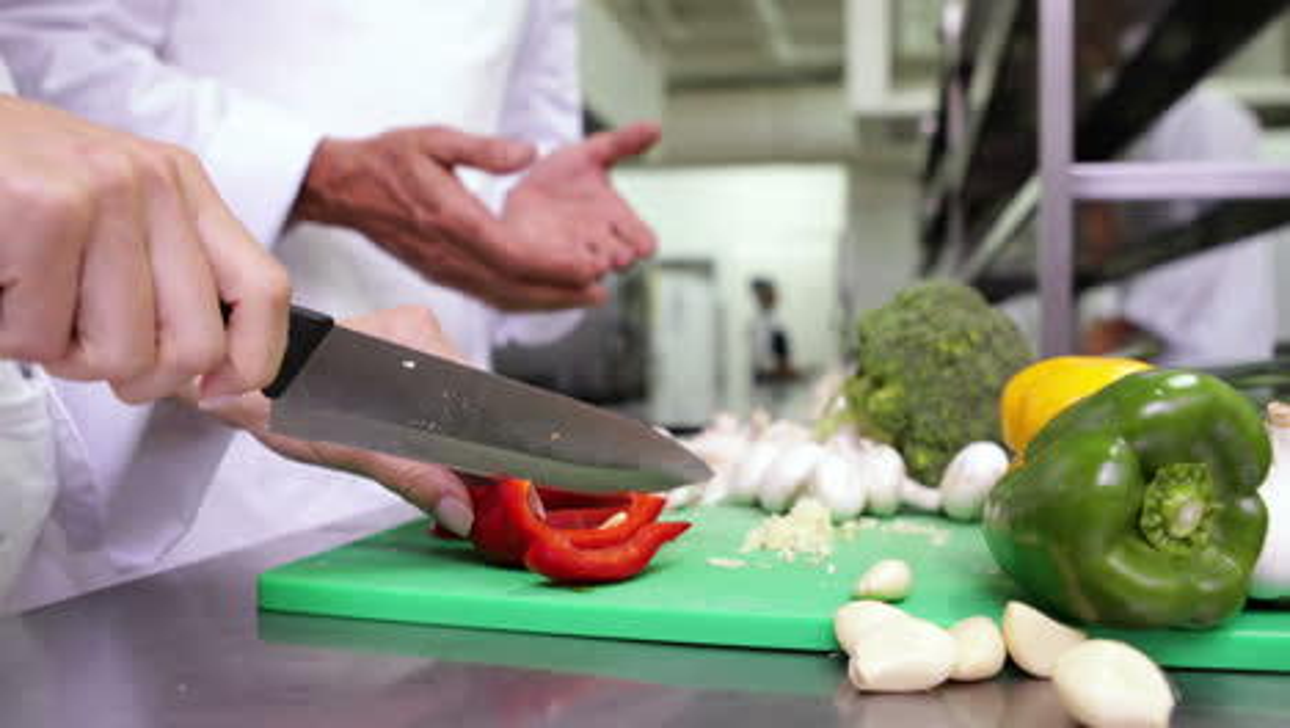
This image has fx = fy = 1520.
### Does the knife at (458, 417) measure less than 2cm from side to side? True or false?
false

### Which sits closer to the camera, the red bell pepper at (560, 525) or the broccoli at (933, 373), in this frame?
the red bell pepper

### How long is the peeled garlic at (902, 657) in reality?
3.4cm

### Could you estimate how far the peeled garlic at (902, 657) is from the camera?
50.1cm

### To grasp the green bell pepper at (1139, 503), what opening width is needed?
8.8cm

